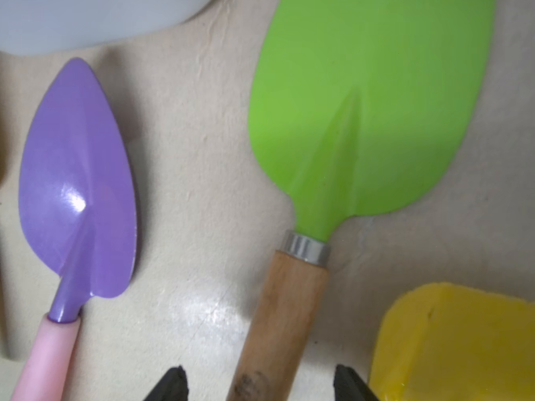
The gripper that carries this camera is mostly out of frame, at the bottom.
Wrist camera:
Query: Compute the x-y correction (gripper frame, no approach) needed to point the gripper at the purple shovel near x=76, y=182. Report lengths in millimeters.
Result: To line the gripper up with the purple shovel near x=76, y=182 in its own frame, it should move 88 mm left and 50 mm up.
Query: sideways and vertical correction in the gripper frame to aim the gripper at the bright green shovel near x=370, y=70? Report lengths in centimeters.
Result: In gripper coordinates, pointing the fingers straight at the bright green shovel near x=370, y=70 calls for a shift of 3.8 cm right and 9.3 cm up.
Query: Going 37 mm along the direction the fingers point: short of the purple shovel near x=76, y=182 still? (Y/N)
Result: Y.
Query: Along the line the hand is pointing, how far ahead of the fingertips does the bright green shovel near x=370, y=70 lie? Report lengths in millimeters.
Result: 44 mm in the pointing direction.
